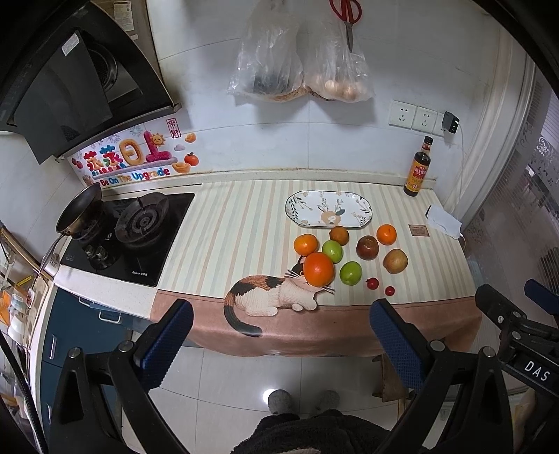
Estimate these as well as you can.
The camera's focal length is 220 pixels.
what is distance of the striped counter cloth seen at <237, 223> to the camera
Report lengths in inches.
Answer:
26.7 in
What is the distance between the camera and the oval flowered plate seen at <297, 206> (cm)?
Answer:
69.8 cm
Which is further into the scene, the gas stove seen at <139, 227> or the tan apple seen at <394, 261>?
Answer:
The gas stove
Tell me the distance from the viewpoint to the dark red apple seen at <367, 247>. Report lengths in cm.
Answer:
53.8 cm
